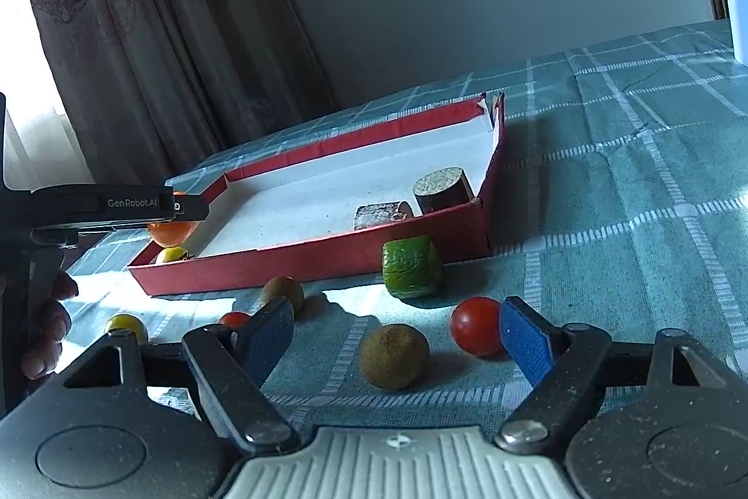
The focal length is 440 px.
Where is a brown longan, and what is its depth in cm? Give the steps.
Location: (394, 355)
Opposite edges: (358, 355), (430, 360)
Size in the image = sqrt((430 - 358)^2 + (360 - 355)^2) = 72 px
Physical size ≈ 2.9 cm
Distance = focal length * physical size / size in the image = 440 * 2.9 / 72 = 17.7 cm
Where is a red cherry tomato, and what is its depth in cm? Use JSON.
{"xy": [475, 326], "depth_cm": 16.7}
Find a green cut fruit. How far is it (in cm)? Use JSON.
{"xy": [411, 267], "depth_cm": 21.3}
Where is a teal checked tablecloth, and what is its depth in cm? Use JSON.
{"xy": [665, 173], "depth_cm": 23.1}
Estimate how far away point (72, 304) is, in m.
0.390
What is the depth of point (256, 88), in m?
1.257
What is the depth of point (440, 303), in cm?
21.6
